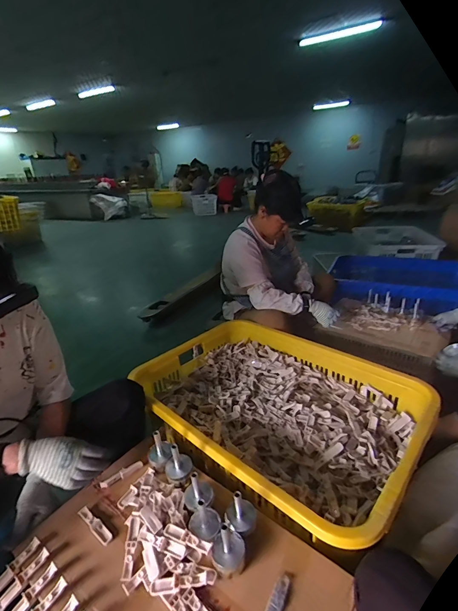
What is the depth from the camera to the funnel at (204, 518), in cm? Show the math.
Opposite edges: (212, 508), (198, 538)
Physical span across the view ≈ 6.5 cm
Span in the image = √((212 - 198)² + (538 - 508)²) = 33 px
Focal length ≈ 320 px
Depth = focal length · physical span / span in the image = 320 · 6.5 / 33 = 63.0 cm
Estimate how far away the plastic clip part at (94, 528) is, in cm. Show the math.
Opposite edges: (81, 508), (109, 543)
Physical span across the view ≈ 9.3 cm
Span in the image = √((109 - 81)² + (543 - 508)²) = 45 px
Depth = focal length · physical span / span in the image = 320 · 9.3 / 45 = 66.1 cm
